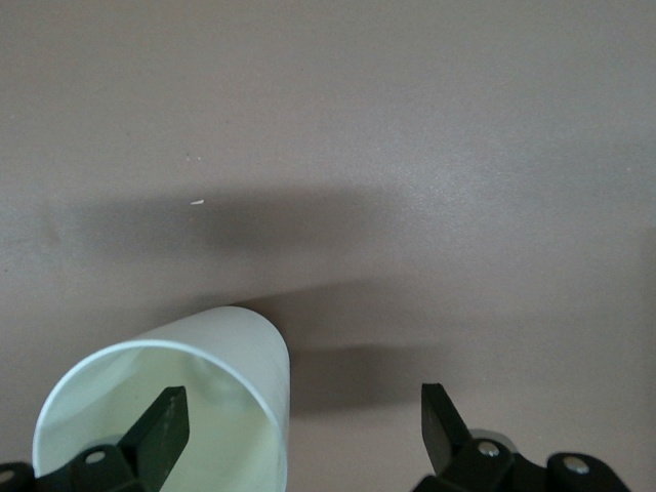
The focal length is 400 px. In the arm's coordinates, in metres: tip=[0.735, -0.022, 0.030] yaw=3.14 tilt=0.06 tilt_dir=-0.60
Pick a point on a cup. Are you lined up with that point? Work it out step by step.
Cup: at (227, 354)
Going straight down, the gripper lands at: (304, 392)
Gap right in the picture ≈ -0.018 m
Gap up in the picture ≈ 0.032 m
Picture right, in the arm's axes = (cos(yaw), sin(yaw)) = (cos(3.14), sin(3.14)) = (-1.000, 0.002)
Picture up, in the arm's axes = (-sin(yaw), cos(yaw)) = (-0.002, -1.000)
Move = gap right · picture right + gap up · picture up = -0.018 · (-1.000, 0.002) + 0.032 · (-0.002, -1.000) = (0.018, -0.032) m
Goal = tip + move = (0.735, -0.022) + (0.018, -0.032) = (0.753, -0.054) m
Length of the move = √(0.018² + (-0.032)²) = 0.037 m
Lined up (within 0.02 m)? 0.037 ≥ 0.02, so no
